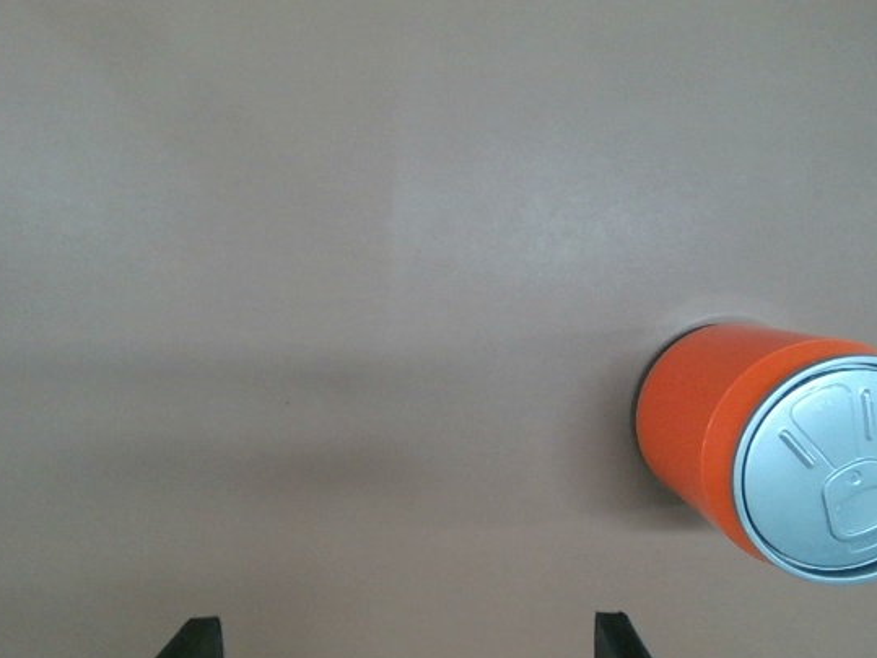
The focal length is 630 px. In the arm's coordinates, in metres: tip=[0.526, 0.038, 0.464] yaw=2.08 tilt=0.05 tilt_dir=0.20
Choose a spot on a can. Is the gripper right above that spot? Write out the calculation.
Can: at (798, 458)
Where the gripper would land: (443, 376)
Error right in the image ≈ 0.249 m
Error up in the image ≈ -0.034 m
Image right, in the arm's axes = (cos(yaw), sin(yaw)) = (cos(2.08), sin(2.08)) = (-0.487, 0.873)
Image up, in the arm's axes = (-sin(yaw), cos(yaw)) = (-0.873, -0.487)
Move = error right * image right + error up * image up = 0.249 * (-0.487, 0.873) + (-0.034) * (-0.873, -0.487) = (-0.092, 0.234) m
New position = tip + move = (0.526, 0.038) + (-0.092, 0.234) = (0.434, 0.272) m
Length of the move = sqrt((-0.092)^2 + 0.234^2) = 0.251 m
Lined up (within 0.02 m)? 0.251 >= 0.02, so no
